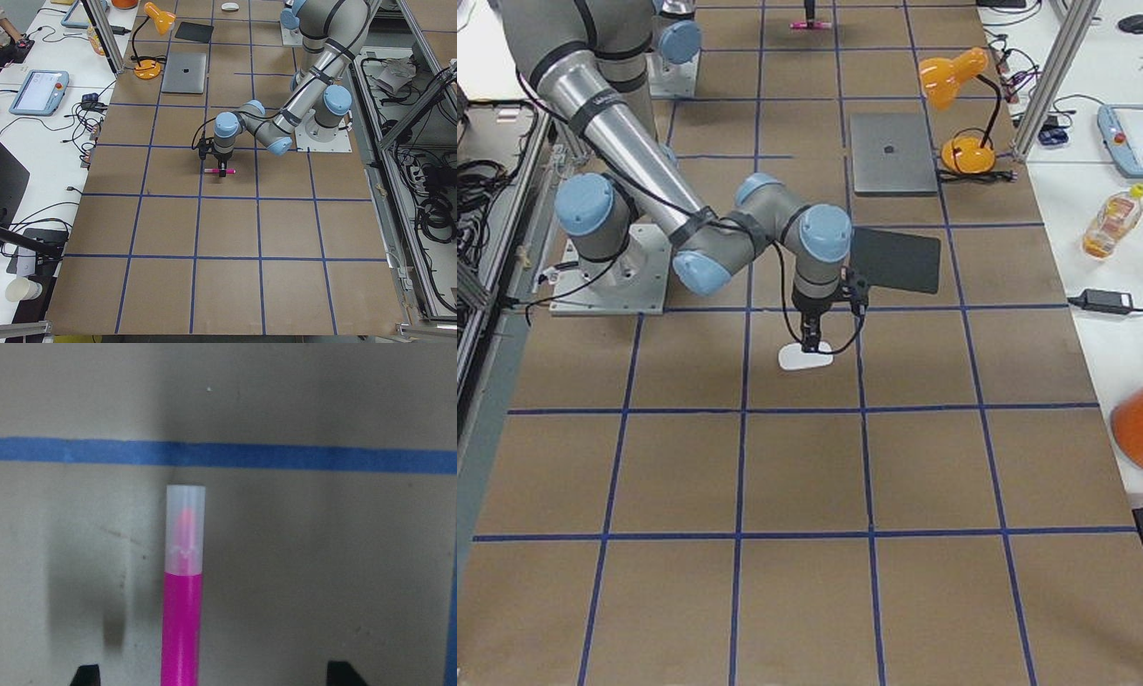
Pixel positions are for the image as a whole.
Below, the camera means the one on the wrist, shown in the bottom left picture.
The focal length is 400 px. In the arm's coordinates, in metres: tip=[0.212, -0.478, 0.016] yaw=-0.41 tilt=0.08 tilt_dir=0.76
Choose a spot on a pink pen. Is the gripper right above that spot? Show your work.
Pink pen: at (183, 642)
Where the gripper would land: (207, 660)
Offset right in the picture ~ -0.011 m
Offset up in the picture ~ 0.010 m
Picture right, in the arm's axes = (cos(yaw), sin(yaw)) = (cos(-0.41), sin(-0.41)) = (0.917, -0.399)
Picture up, in the arm's axes = (-sin(yaw), cos(yaw)) = (0.399, 0.917)
Move = offset right * picture right + offset up * picture up = -0.011 * (0.917, -0.399) + 0.010 * (0.399, 0.917) = (-0.006, 0.014) m
New position = tip + move = (0.212, -0.478) + (-0.006, 0.014) = (0.206, -0.464) m
Length of the move = sqrt((-0.006)**2 + 0.014**2) = 0.015 m
Lined up (within 0.02 m)? 0.015 < 0.02, so yes
